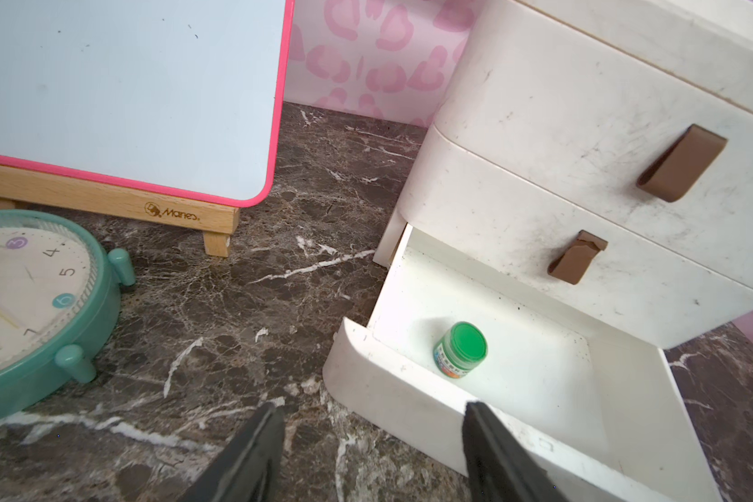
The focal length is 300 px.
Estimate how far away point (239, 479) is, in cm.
6.2
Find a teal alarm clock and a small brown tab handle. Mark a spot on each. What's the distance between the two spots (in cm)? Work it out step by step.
Teal alarm clock: pixel (37, 280), depth ≈ 19.0 cm
Small brown tab handle: pixel (669, 178), depth ≈ 17.3 cm
Gap in the image plane ≈ 38.3 cm
Depth gap = 19.0 - 17.3 = 1.7 cm
Total distance = sqrt(gap in the image plane^2 + depth gap^2) = sqrt(38.3^2 + 1.7^2) = 38.3 cm
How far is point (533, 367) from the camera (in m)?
0.29
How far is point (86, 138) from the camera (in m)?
0.21
